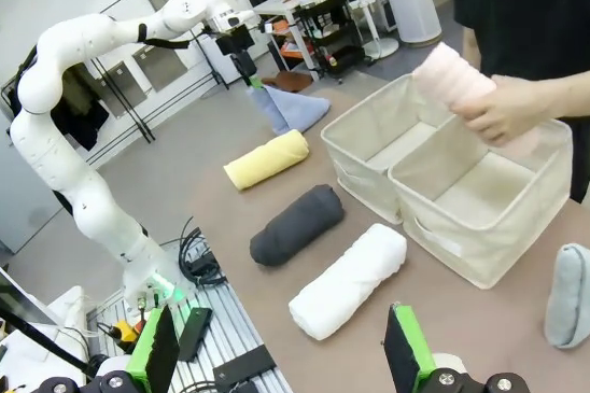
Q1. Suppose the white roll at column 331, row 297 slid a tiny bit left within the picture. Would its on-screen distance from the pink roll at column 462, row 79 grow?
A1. yes

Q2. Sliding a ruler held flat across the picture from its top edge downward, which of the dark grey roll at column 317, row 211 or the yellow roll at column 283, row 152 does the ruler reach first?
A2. the yellow roll

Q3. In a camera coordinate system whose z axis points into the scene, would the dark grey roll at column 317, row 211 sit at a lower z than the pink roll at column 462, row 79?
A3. no

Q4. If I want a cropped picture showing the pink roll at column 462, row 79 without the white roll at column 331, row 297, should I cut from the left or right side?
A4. left

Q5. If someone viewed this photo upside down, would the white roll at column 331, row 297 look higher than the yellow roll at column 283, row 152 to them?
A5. yes

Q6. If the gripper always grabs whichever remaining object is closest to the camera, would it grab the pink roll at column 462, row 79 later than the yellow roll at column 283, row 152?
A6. no

